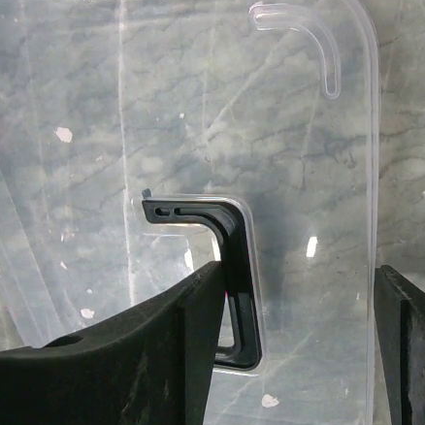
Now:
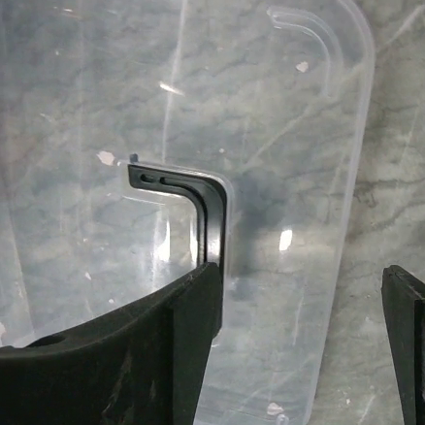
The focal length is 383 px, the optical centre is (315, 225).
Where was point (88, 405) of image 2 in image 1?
on the gripper
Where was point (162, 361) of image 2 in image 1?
on the gripper
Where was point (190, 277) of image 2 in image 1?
on the gripper
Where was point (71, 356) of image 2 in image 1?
on the gripper
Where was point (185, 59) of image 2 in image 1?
[131, 13]
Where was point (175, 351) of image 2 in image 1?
on the gripper
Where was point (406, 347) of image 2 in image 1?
on the gripper
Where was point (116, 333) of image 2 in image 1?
on the gripper
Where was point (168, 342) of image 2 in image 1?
on the gripper
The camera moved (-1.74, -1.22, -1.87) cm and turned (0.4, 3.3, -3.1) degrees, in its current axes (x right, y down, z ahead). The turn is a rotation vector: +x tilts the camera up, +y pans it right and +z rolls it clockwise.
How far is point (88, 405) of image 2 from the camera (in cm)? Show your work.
Match in image 1: it moves with the camera, so can't triangulate
Depth by eye ≈ 6.5 cm
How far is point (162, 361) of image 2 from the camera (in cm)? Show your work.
Match in image 1: it moves with the camera, so can't triangulate
Depth by eye ≈ 9.5 cm
